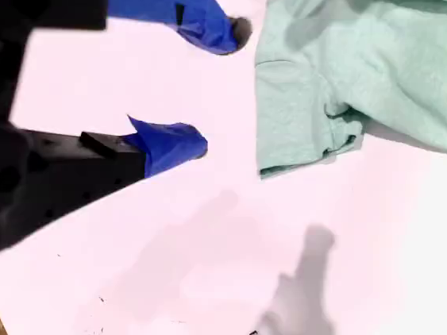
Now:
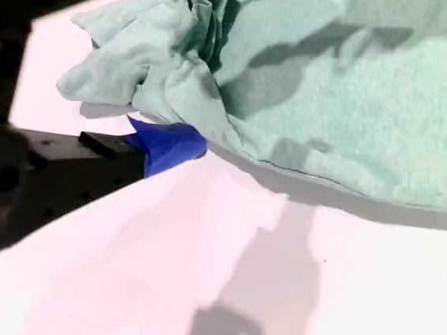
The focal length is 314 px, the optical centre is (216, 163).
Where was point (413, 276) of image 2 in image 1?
out of view
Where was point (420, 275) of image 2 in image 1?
out of view
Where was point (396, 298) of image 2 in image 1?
out of view
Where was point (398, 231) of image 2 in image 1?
out of view
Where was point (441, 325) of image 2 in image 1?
out of view
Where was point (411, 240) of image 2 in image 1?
out of view
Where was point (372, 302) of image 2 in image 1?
out of view
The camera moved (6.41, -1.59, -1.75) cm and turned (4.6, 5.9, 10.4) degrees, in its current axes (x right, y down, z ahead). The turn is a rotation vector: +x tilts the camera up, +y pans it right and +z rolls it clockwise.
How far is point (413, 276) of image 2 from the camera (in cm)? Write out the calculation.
Same point in image 1: out of view, so can't triangulate
Depth ≈ 10.2 cm
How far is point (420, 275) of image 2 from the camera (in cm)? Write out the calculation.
Same point in image 1: out of view, so can't triangulate
Depth ≈ 10.1 cm
